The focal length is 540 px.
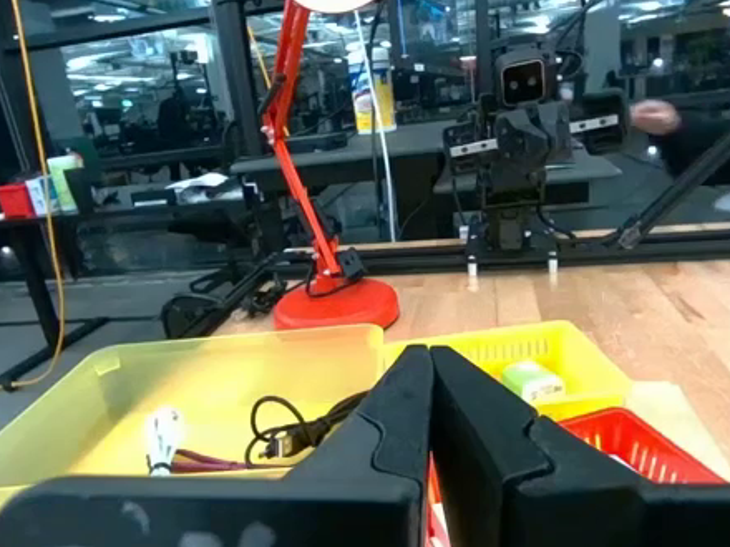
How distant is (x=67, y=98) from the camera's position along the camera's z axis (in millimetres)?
3631

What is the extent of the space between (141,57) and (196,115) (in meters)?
0.509

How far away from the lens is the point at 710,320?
0.522m

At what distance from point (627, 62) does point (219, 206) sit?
98.26 inches

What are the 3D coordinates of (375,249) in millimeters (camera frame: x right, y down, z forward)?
(17, -37, 827)

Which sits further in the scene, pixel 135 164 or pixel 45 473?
pixel 135 164

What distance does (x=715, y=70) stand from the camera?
9.765 ft

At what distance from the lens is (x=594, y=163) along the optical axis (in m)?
1.058

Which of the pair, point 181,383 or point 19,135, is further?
point 19,135

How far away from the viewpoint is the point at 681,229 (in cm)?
76.0

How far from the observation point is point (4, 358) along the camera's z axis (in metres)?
2.947

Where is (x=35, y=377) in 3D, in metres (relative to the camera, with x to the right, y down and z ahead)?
(-1.669, 0.526, 2.728)

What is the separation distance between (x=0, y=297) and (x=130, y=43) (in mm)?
2109

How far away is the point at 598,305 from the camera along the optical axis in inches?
23.13

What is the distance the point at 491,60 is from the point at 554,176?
463 millimetres

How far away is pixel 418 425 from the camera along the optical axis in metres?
0.070

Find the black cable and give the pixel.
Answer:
(286, 425)

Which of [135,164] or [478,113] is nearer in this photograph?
[478,113]
